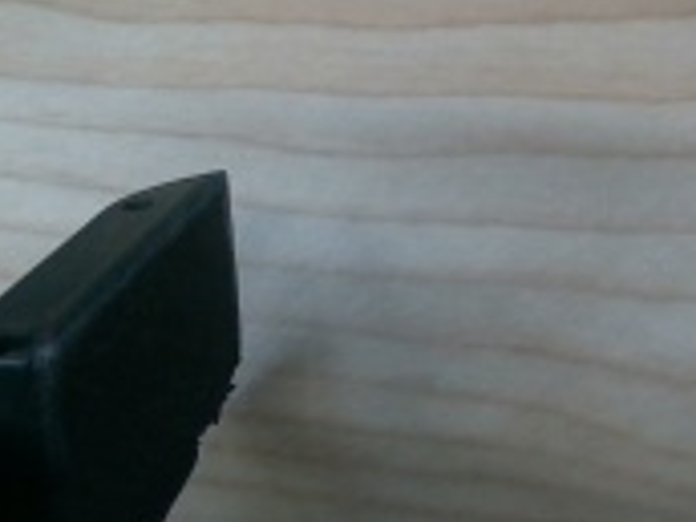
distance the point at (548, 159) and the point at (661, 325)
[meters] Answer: About 0.026 m
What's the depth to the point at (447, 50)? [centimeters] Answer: About 12.3 cm
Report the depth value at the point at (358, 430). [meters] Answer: About 0.104 m
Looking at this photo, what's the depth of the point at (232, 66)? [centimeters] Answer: About 12.9 cm
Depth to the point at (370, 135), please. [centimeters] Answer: About 12.0 cm
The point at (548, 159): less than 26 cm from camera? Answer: Yes
